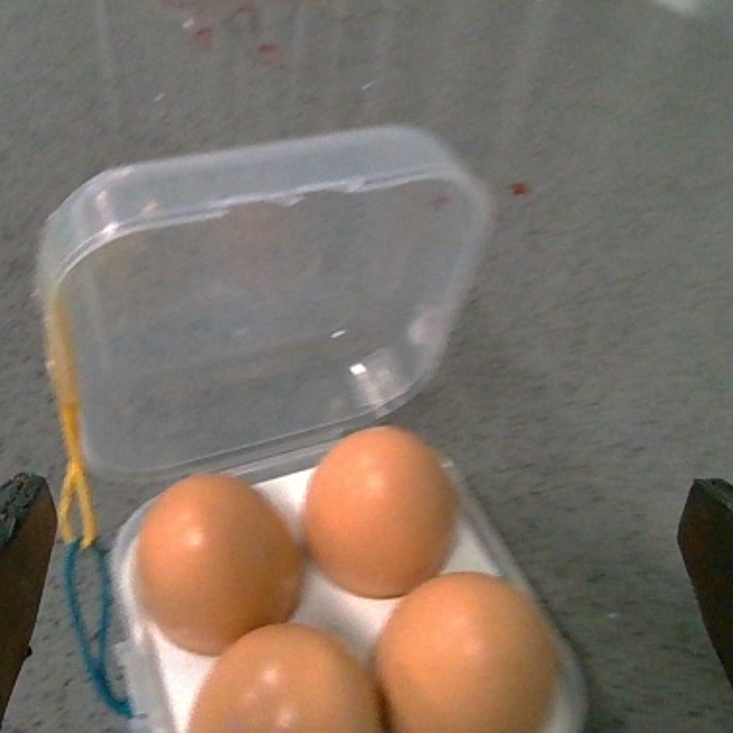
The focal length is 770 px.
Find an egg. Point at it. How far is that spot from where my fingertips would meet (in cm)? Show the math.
Where the fingertips would meet: pixel (353, 499), depth ≈ 10.0 cm
Egg: pixel (220, 563), depth ≈ 18.3 cm
Ahead = object depth - fingertip depth = 18.3 - 10.0 = 8.3 cm
Right of the fingertips ≈ -2.5 cm
Down from the fingertips ≈ 3.4 cm
Straight-line distance = √(ahead² + right² + down²) = √(8.3² + (-2.5)² + 3.4²) = 9.3 cm
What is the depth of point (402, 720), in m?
0.172
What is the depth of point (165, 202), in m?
0.148
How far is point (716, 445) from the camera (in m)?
0.290
